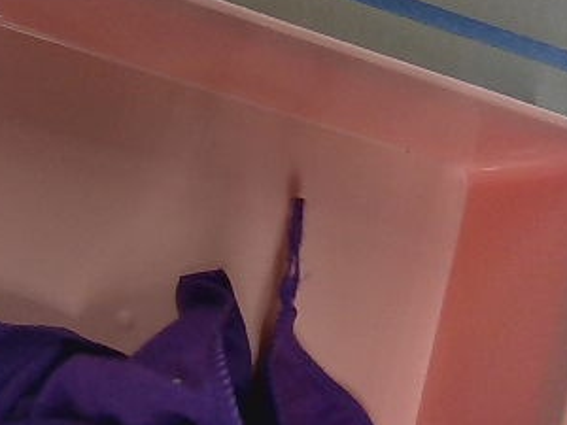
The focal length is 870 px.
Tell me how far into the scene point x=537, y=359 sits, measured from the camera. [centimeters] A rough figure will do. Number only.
37

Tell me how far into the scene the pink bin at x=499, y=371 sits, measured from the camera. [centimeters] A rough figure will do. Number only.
39

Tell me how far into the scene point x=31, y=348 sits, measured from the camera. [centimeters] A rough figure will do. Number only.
37

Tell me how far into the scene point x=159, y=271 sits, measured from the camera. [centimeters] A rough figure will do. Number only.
39

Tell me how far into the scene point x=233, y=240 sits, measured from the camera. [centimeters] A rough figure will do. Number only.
40

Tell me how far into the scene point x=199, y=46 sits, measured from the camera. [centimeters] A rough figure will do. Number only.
34

